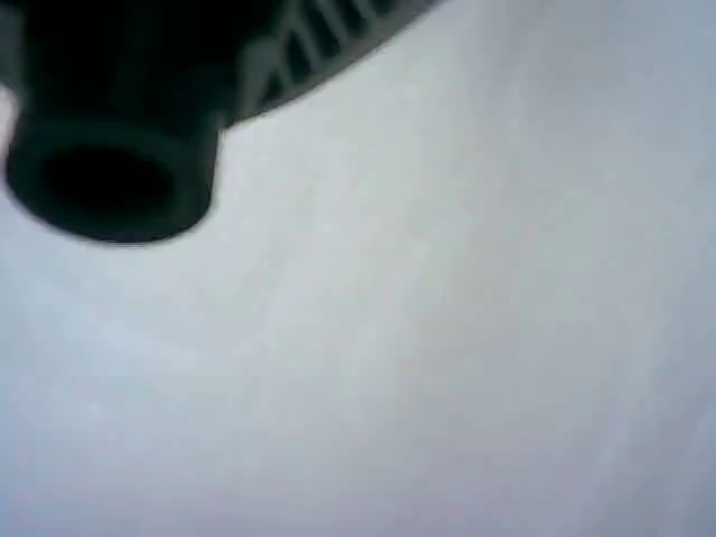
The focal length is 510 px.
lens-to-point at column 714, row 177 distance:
22.1 centimetres
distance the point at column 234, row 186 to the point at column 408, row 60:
9.1 centimetres
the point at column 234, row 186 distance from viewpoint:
22.2 centimetres
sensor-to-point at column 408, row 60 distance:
21.1 centimetres
